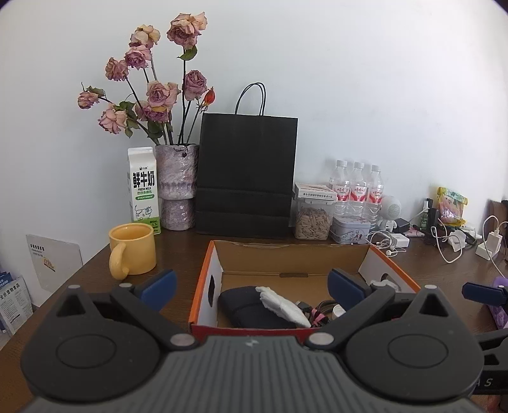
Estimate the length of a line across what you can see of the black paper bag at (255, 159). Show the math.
Physical span ≈ 24.7 cm
Endpoints: (199, 155), (294, 163)
Apparent span = √((294 − 199)² + (163 − 155)²) = 95 px
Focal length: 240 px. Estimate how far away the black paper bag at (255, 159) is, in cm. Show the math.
Distance = focal length × physical span / apparent span = 240 × 24.7 / 95 = 62.4 cm
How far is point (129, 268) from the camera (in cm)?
40.3
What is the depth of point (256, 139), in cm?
59.2
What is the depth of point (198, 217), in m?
0.643
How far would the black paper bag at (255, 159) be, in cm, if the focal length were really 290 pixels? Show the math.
Distance = focal length × physical span / apparent span = 290 × 24.7 / 95 = 75.4 cm
